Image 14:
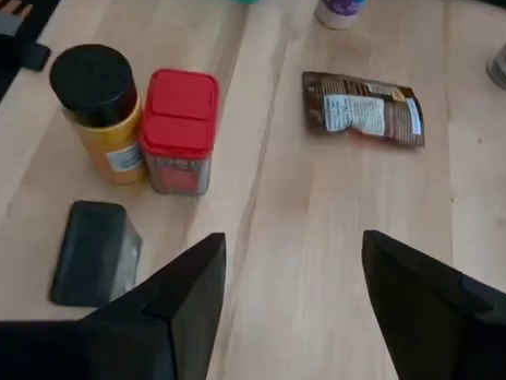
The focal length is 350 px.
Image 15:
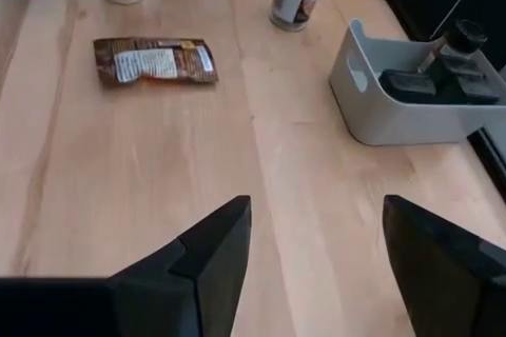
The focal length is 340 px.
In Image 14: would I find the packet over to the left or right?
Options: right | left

right

